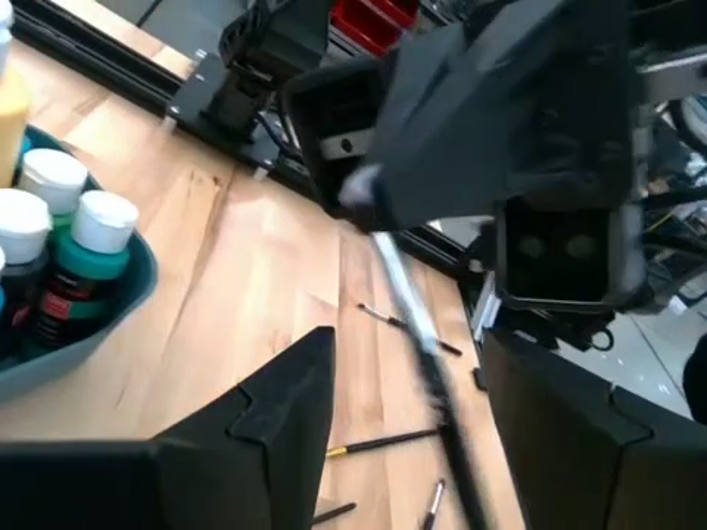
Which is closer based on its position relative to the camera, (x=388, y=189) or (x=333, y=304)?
(x=388, y=189)

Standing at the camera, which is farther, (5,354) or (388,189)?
(5,354)

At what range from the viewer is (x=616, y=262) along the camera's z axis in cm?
15.0

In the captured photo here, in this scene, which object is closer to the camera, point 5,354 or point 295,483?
point 295,483

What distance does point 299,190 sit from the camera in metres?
0.58

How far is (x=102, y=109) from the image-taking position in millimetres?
468

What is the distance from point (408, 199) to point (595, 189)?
6.4 cm

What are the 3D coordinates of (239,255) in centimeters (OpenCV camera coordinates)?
(-10.4, -0.9, 44.0)

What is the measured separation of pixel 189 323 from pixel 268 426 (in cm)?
31.1

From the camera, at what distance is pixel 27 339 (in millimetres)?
264

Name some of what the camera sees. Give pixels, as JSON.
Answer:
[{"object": "thin dark-handled brush", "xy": [413, 331]}]

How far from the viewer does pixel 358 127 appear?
0.19m

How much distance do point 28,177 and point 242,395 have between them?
0.22 m

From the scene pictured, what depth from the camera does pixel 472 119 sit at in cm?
10.6

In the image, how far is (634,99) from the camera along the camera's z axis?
11.9 cm

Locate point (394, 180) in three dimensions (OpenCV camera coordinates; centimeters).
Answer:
(0.8, -1.7, 9.5)

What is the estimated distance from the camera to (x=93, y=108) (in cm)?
46.0

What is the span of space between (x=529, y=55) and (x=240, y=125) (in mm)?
457
